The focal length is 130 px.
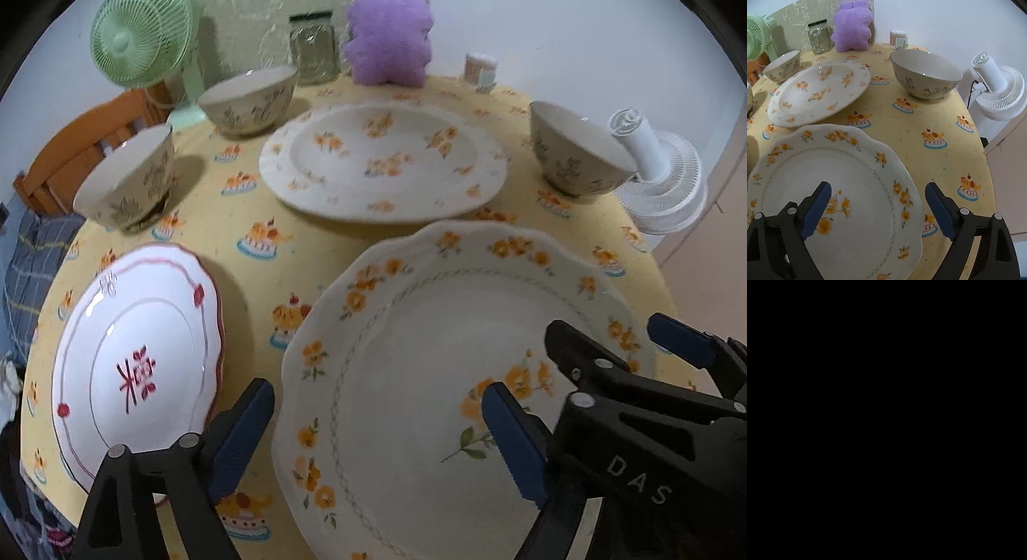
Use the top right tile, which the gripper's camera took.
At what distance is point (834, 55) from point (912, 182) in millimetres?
454

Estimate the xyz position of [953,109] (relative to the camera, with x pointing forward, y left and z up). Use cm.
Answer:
(23.5, -13.3, 6.2)

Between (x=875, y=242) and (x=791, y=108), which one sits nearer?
(x=875, y=242)

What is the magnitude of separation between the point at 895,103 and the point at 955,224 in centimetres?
20.4

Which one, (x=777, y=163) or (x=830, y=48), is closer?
(x=777, y=163)

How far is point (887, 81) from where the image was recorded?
0.875 ft

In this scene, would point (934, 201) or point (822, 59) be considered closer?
point (934, 201)

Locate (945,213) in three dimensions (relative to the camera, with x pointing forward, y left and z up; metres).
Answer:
(0.072, -0.040, -0.047)

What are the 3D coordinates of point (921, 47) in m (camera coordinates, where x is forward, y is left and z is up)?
(0.444, -0.148, 0.387)

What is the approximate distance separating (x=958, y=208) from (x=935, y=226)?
75mm

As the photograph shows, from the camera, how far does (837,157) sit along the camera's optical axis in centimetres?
15.0

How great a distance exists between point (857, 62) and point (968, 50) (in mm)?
525

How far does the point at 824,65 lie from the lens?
0.834 ft

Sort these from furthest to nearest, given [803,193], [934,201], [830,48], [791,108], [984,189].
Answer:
[830,48], [791,108], [984,189], [803,193], [934,201]

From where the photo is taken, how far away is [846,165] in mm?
145

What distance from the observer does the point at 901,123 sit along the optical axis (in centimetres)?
20.3

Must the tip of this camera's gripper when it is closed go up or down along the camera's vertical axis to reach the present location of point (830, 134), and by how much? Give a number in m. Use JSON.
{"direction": "up", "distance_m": 0.051}

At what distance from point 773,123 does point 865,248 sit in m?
0.219

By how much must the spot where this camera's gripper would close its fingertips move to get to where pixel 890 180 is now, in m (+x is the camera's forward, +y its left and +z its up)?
(0.003, -0.011, 0.003)

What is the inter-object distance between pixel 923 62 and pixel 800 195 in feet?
1.013

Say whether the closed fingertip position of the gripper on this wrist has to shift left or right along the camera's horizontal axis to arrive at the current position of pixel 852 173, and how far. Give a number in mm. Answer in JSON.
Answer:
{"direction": "left", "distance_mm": 32}

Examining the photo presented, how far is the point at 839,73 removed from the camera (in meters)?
0.256

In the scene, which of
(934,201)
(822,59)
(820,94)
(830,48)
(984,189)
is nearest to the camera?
(934,201)

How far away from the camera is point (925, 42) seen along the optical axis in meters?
0.438

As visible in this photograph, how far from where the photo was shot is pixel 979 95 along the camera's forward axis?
1.525 feet

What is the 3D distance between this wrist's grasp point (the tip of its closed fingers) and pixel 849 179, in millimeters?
36

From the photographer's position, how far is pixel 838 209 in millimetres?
123
